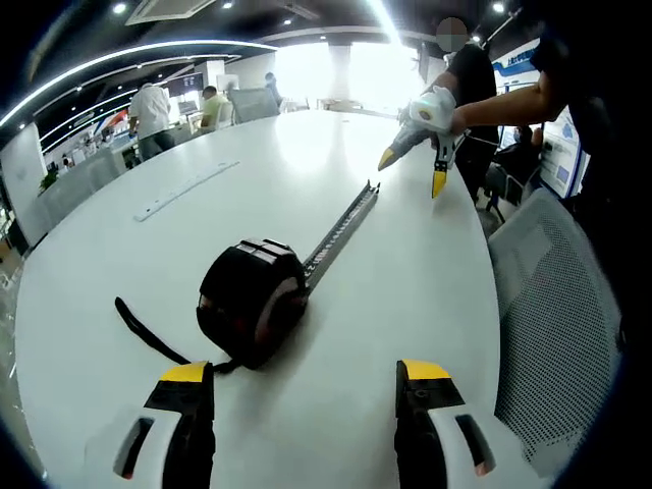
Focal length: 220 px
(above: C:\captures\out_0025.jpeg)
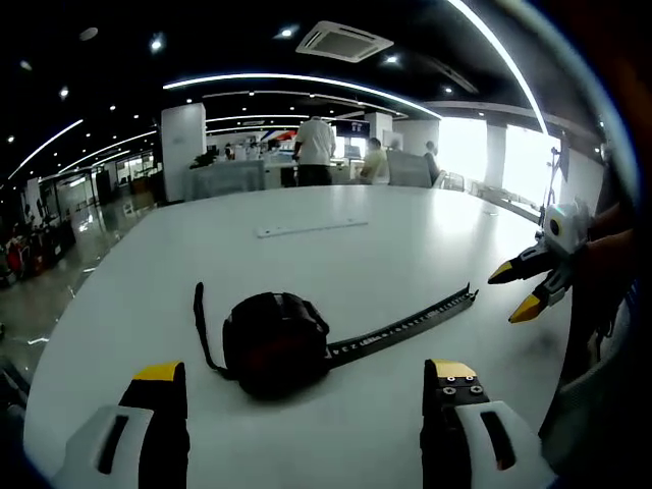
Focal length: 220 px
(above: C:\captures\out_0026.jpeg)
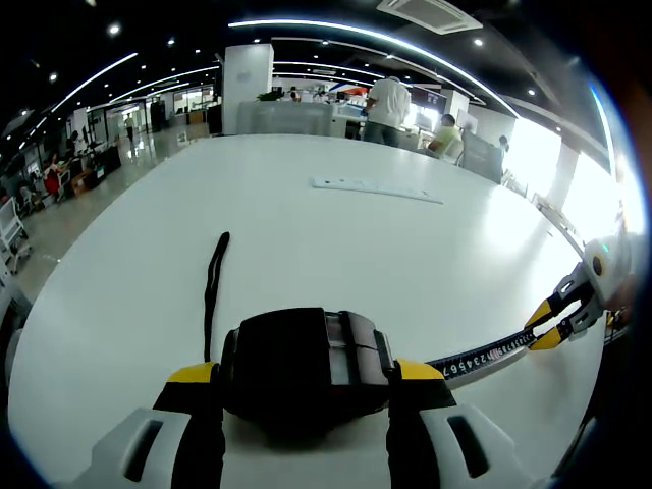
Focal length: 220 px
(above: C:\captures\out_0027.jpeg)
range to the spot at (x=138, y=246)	22.3 centimeters
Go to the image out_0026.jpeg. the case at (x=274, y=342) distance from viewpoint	14.5 centimeters
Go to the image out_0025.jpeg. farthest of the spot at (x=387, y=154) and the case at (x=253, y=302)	The spot at (x=387, y=154)
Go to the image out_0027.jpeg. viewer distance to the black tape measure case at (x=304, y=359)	6.5 centimeters
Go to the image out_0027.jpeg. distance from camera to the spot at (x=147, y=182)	39.4 centimeters
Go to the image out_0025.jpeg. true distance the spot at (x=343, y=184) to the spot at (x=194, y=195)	31.2 centimeters
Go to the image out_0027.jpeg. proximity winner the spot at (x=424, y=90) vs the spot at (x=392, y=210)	The spot at (x=392, y=210)
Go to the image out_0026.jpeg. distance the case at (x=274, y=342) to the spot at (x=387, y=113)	719.6 centimeters
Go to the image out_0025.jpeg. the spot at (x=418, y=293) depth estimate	20.9 centimeters
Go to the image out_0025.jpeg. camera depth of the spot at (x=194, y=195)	39.2 centimeters
